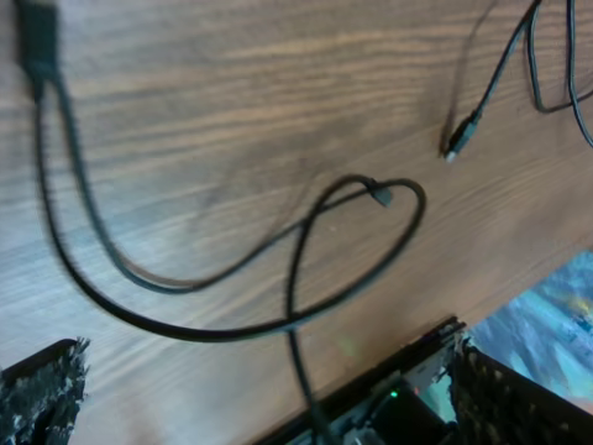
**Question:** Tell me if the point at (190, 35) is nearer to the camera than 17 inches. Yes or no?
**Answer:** Yes.

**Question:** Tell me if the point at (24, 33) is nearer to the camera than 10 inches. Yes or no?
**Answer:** Yes.

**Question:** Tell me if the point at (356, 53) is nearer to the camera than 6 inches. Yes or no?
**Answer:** No.

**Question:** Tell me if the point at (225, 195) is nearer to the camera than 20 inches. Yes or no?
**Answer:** Yes.

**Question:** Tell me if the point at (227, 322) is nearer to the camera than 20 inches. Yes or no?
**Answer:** Yes.

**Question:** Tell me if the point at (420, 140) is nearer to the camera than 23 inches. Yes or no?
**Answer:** Yes.

